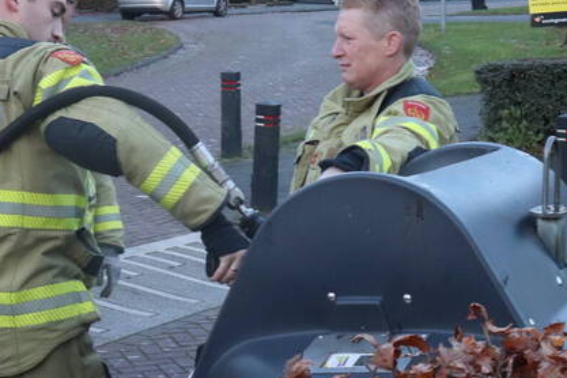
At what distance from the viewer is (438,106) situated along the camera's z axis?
393 centimetres

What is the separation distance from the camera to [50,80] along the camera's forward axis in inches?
126

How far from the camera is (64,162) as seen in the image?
10.8 ft

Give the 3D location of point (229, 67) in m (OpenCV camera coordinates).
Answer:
(-0.90, -2.01, 23.85)

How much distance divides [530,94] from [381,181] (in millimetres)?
10175

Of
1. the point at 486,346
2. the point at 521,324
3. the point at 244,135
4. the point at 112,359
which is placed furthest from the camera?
the point at 244,135

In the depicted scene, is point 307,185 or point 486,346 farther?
point 307,185

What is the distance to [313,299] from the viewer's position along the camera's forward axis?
3.22m

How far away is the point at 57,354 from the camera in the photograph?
10.8 feet

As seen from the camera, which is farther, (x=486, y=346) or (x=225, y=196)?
(x=225, y=196)

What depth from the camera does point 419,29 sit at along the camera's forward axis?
4.13m

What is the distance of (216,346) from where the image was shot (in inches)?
133

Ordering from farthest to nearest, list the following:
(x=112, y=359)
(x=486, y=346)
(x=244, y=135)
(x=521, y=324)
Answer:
(x=244, y=135), (x=112, y=359), (x=521, y=324), (x=486, y=346)

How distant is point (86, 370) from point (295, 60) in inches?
872

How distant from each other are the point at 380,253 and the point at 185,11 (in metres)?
34.9

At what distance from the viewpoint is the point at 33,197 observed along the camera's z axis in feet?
10.7

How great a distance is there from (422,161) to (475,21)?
30551 millimetres

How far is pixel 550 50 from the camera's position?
23663 mm

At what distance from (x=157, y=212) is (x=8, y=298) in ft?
25.3

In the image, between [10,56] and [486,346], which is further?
[10,56]

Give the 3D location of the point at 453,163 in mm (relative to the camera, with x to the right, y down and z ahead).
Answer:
(429, -64, 3667)

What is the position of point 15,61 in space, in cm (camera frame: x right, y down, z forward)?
(-60, -29, 325)

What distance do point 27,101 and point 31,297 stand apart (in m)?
0.44
